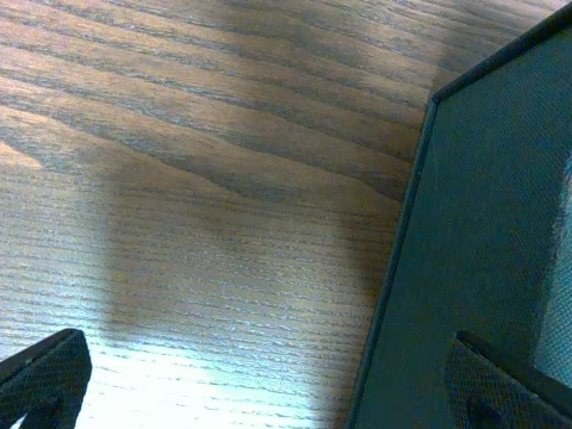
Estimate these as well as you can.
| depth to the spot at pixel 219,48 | 160 mm |
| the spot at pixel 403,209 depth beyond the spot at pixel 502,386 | 88 mm |
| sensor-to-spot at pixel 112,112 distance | 150 mm |
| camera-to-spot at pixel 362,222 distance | 168 mm |
